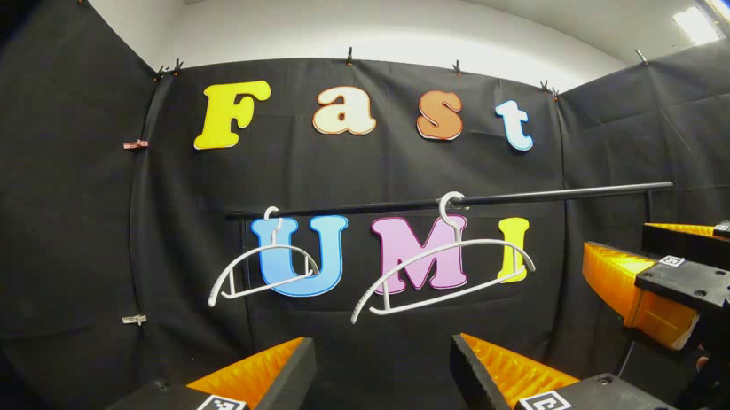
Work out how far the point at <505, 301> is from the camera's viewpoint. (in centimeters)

roughly 98.5 cm

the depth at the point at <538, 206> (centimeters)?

roughly 105.9 cm

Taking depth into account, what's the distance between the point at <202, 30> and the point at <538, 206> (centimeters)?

roughly 220.1 cm

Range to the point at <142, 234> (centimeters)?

roughly 81.0 cm

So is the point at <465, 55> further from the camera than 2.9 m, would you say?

nope

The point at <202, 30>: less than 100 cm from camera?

nope

